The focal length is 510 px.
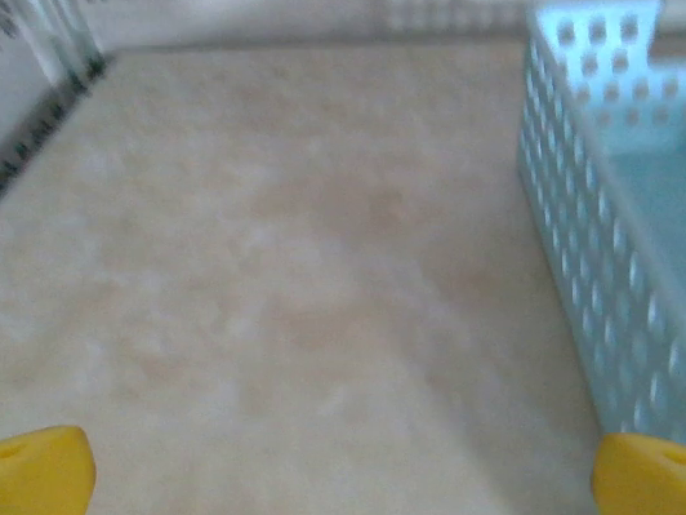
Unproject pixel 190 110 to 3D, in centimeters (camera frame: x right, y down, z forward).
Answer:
(-11.1, -10.6, 36.8)

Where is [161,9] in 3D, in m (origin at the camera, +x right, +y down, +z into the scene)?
(-0.154, -0.211, 0.433)

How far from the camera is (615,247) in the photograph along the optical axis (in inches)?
6.34

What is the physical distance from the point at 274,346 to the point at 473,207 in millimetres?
130

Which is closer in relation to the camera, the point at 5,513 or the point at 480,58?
the point at 5,513

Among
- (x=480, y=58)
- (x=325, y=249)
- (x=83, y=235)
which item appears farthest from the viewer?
(x=480, y=58)

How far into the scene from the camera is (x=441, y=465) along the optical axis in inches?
7.25

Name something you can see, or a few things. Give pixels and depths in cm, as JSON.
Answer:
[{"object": "blue basket", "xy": [577, 293], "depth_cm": 20.2}]

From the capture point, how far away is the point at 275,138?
1.093ft

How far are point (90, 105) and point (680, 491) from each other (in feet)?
1.394

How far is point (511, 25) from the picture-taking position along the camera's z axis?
1.333ft

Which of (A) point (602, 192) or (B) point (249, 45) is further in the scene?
(B) point (249, 45)

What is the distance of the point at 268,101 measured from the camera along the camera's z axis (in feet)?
1.199

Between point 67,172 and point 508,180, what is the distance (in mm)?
277

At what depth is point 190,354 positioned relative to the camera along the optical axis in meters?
0.226

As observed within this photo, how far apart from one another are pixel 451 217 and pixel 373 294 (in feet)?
0.214

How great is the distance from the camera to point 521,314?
0.225 meters

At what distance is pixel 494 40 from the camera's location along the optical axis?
1.349ft
